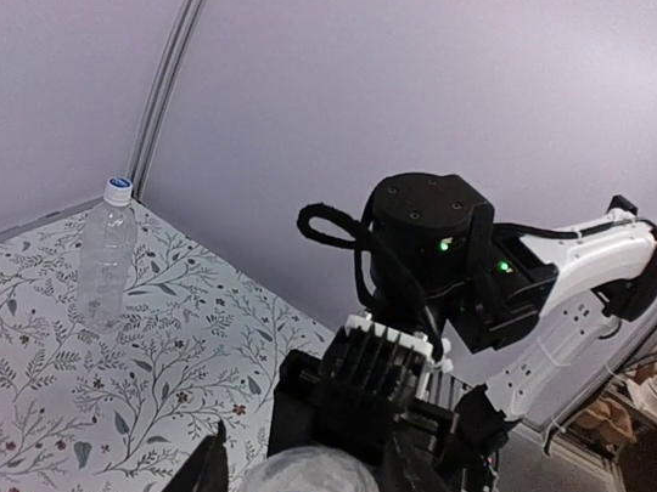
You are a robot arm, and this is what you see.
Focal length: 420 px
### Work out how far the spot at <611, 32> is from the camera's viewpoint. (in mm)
I'd estimate 491 mm.

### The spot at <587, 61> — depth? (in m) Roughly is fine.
0.52 m from the camera.

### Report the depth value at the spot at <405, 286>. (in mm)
228 mm or so.

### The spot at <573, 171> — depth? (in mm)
Somewhere near 586 mm.

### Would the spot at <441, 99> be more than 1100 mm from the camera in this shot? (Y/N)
N

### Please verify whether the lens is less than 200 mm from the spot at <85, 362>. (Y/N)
N

